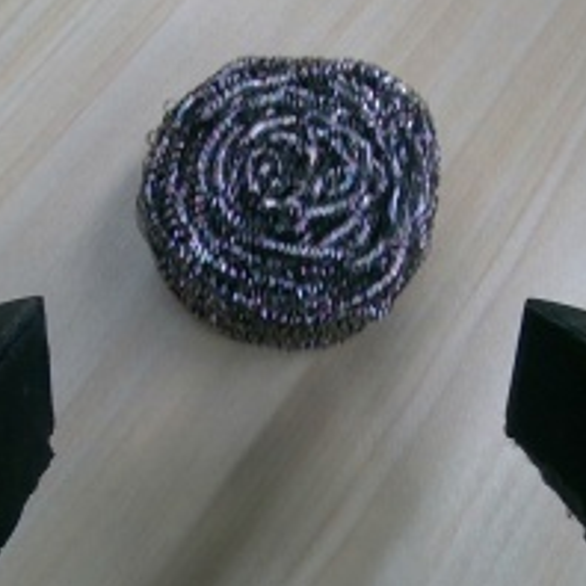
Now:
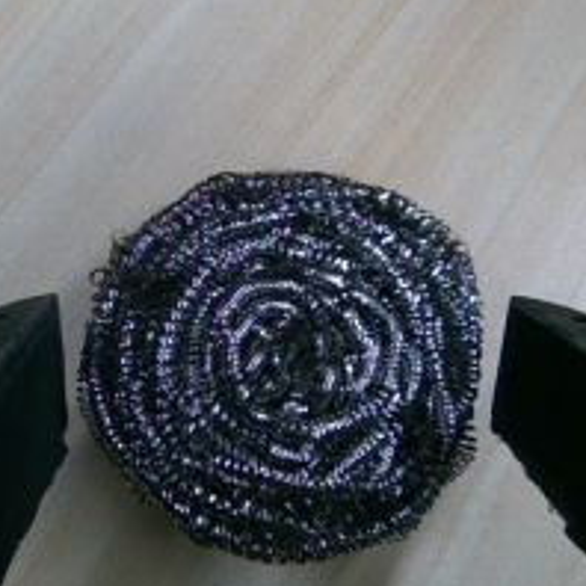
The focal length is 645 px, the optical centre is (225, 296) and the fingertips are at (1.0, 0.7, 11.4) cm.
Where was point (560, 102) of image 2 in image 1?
[528, 41]
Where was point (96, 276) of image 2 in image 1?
[151, 137]
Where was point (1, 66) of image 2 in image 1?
[80, 10]
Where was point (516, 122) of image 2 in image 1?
[491, 56]
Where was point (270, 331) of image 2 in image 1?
[277, 153]
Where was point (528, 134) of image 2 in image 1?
[500, 65]
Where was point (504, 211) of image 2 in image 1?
[477, 125]
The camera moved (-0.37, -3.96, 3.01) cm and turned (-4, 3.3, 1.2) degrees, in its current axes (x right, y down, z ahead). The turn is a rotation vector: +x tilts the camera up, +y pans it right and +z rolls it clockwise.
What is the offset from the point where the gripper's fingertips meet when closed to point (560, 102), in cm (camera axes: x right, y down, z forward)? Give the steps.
In image 1: (528, 41)
Lens distortion: small
With the camera's turn undone = (528, 41) rotated by (4, -3.3, -1.2) degrees = (486, -11)
Disparity in y = -11 - 102 = -113 px
Pixels from centre = -11 - 296 = -307 px
Depth = (focal length × move down - pixels from centre × move ahead) / disparity = (645 × (-3.96) - (-307) × 3.01) / (-113) = (-2554.2 - (-924.07)) / (-113) = -1630.13 / (-113) = 14.4 cm
Right of the camera = (x - centre x) × depth / focal length = (560 - 225) × 14.4 / 645 = 7.5 cm
Down from the camera = (y - centre y) × depth / focal length = (102 - 296) × 14.4 / 645 = -4.3 cm
From the fingertips = (right, down, depth) - fingertips = (7.5, -4.3, 14.4) - (1.0, 0.7, 11.4) = (6.5, -5.0, 3.0) cm
If I closed now, would that point be between the fingertips? no
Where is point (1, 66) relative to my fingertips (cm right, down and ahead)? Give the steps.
In image 1: (80, 10)
Lens distortion: small
With the camera's turn undone = (80, 10) rotated by (4, -3.3, -1.2) degrees = (28, -47)
Disparity in y = -47 - 66 = -113 px
Pixels from centre = -47 - 296 = -343 px
Depth = (focal length × move down - pixels from centre × move ahead) / disparity = (645 × (-3.96) - (-343) × 3.01) / (-113) = (-2554.2 - (-1032.43)) / (-113) = -1521.77 / (-113) = 13.5 cm
Right of the camera = (x - centre x) × depth / focal length = (1 - 225) × 13.5 / 645 = -4.7 cm
Down from the camera = (y - centre y) × depth / focal length = (66 - 296) × 13.5 / 645 = -4.8 cm
From the fingertips = (right, down, depth) - fingertips = (-4.7, -4.8, 13.5) - (1.0, 0.7, 11.4) = (-5.7, -5.5, 2.1) cm
If I closed now, would that point be between the fingertips? no
